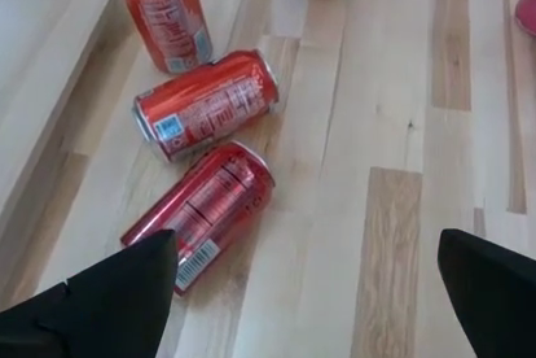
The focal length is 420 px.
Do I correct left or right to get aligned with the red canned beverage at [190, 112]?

left

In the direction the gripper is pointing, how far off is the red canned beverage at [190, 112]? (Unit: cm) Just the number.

24.3

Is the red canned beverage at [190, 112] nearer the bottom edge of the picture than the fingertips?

no

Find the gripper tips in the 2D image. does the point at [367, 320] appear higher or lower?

lower

